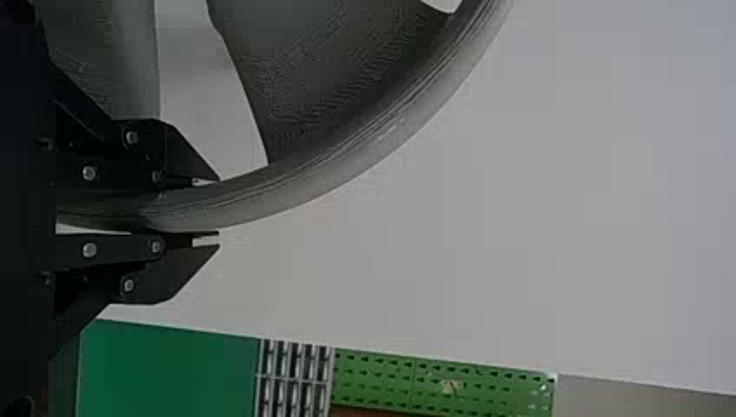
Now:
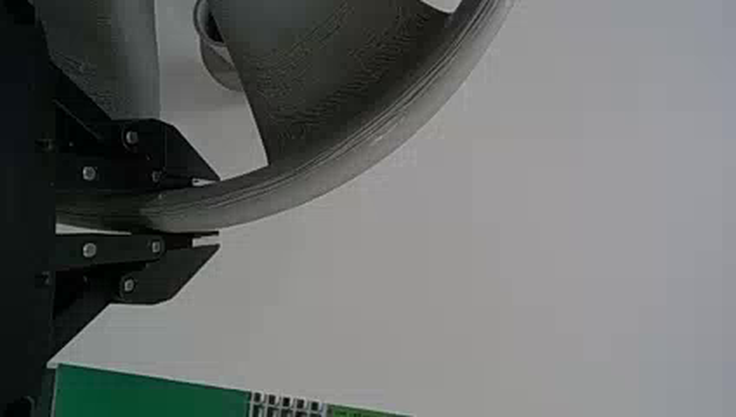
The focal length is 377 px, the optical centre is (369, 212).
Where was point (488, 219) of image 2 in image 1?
[484, 170]
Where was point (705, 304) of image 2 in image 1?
[688, 245]
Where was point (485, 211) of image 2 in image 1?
[480, 162]
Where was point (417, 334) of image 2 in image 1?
[419, 280]
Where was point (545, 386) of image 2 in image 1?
[540, 325]
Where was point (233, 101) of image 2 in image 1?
hidden
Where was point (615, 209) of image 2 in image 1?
[603, 157]
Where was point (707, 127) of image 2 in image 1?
[690, 77]
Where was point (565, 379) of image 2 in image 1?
[558, 318]
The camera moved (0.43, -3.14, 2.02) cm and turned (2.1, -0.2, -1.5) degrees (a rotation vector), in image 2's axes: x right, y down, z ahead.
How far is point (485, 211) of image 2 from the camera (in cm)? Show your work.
Match in image 1: (480, 162)
Lens distortion: small
Without the rotation = (480, 162) rotated by (-2.1, 0.2, 1.5) degrees = (482, 179)
Shift in y = 179 - 211 = -32 px
Pixels from centre = 179 - 212 = -33 px
Depth = (focal length * move down - pixels from centre * move ahead) / shift = (377 * (-3.14) - (-33) * 2.02) / (-32) = (-1183.78 - (-66.66)) / (-32) = -1117.12 / (-32) = 34.9 cm
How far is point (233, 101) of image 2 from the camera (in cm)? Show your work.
Match in image 1: hidden, so can't triangulate
Depth ≈ 34.1 cm
